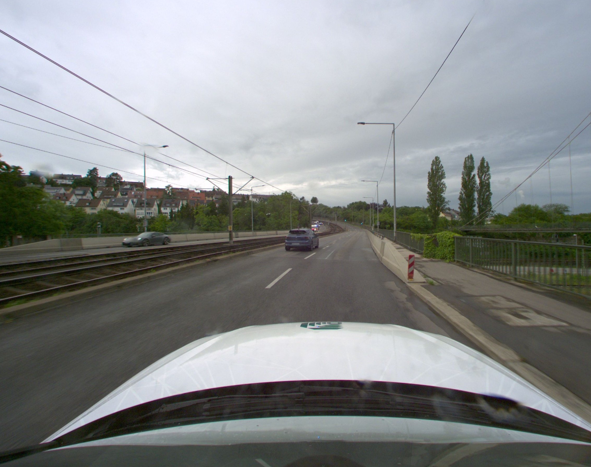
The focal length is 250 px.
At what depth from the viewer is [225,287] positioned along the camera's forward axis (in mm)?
6612

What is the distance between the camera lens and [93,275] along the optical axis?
8.82m

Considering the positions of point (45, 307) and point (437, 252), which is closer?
point (45, 307)

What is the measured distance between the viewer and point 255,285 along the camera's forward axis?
22.6 feet

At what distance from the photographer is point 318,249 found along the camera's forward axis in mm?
17220

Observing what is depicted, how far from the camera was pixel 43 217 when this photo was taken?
24166 millimetres

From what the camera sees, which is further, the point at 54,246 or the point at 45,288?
the point at 54,246

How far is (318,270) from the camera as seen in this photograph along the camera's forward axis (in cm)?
885

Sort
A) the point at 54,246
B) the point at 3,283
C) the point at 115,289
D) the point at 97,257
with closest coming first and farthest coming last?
the point at 115,289 → the point at 3,283 → the point at 97,257 → the point at 54,246

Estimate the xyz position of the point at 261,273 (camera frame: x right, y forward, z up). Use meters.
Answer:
(-1.06, 8.45, -1.27)

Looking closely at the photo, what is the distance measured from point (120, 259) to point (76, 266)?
208 cm

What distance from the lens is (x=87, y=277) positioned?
340 inches

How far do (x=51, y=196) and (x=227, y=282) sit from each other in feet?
91.9

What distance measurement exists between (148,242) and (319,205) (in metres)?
33.3

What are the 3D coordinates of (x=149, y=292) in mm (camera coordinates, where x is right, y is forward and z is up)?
(-3272, 6170, -1321)

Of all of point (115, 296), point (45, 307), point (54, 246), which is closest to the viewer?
point (45, 307)

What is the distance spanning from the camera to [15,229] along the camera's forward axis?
71.2ft

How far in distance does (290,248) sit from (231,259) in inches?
248

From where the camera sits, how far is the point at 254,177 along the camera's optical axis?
21.5m

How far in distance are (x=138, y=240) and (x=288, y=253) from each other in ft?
53.8

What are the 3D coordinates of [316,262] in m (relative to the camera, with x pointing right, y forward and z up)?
(0.94, 10.93, -1.23)

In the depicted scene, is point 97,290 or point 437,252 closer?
point 97,290

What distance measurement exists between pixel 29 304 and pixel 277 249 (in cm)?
1290
